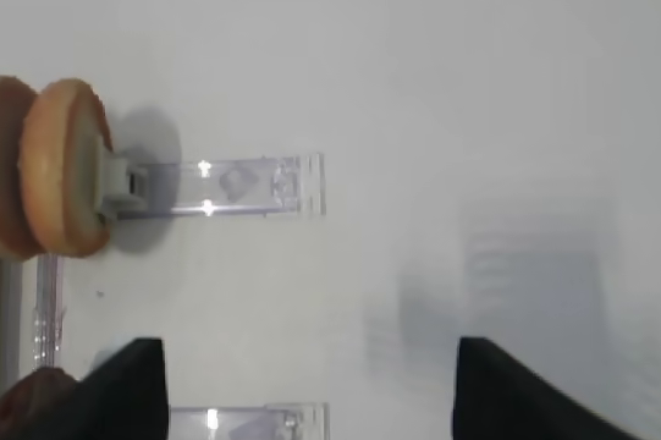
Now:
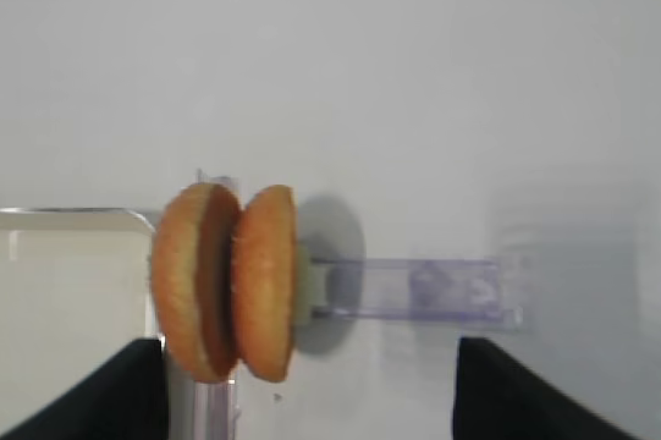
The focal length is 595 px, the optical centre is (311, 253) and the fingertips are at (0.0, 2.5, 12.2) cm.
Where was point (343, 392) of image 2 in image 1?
[161, 284]
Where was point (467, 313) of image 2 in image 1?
[270, 205]
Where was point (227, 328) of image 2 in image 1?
[18, 204]
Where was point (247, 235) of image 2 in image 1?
[30, 113]
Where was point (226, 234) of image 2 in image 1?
[17, 118]
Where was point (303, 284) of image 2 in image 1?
[98, 168]
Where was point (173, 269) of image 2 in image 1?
out of view
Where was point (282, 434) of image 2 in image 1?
[105, 326]
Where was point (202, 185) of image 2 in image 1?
out of view
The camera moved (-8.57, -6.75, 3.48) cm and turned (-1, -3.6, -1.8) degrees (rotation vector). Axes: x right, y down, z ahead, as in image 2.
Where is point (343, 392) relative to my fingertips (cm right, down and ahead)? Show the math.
Same point in image 1: (161, 284)
Lens distortion: small
With the camera's turn undone = (161, 284) rotated by (1, 3.6, 1.8) degrees = (200, 269)
Shift in x = 200 - 343 = -143 px
Pixels from centre = 200 - 311 = -111 px
Depth = (focal length * move right - pixels from centre * move ahead) / shift = (595 * (-8.57) - (-111) * 3.48) / (-143) = (-5099.15 - (-386.28)) / (-143) = -4712.87 / (-143) = 33.0 cm
Right of the camera = (x - centre x) * depth / focal length = (343 - 311) * 33.0 / 595 = 1.8 cm
Down from the camera = (y - centre y) * depth / focal length = (392 - 253) * 33.0 / 595 = 7.7 cm
Offset = (right, down, depth) - fingertips = (1.8, 7.7, 33.0) - (0.0, 2.5, 12.2) = (1.8, 5.2, 20.8) cm
Between the fingers? no
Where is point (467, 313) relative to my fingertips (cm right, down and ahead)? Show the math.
Same point in image 1: (270, 205)
Lens distortion: small
With the camera's turn undone = (270, 205) rotated by (1, 3.6, 1.8) degrees = (309, 194)
Shift in x = 309 - 467 = -158 px
Pixels from centre = 309 - 311 = -2 px
Depth = (focal length * move right - pixels from centre * move ahead) / shift = (595 * (-8.57) - (-2) * 3.48) / (-158) = (-5099.15 - (-6.96)) / (-158) = -5092.19 / (-158) = 32.2 cm
Right of the camera = (x - centre x) * depth / focal length = (467 - 311) * 32.2 / 595 = 8.4 cm
Down from the camera = (y - centre y) * depth / focal length = (313 - 253) * 32.2 / 595 = 3.2 cm
Offset = (right, down, depth) - fingertips = (8.4, 3.2, 32.2) - (0.0, 2.5, 12.2) = (8.4, 0.7, 20.0) cm
Between the fingers? no
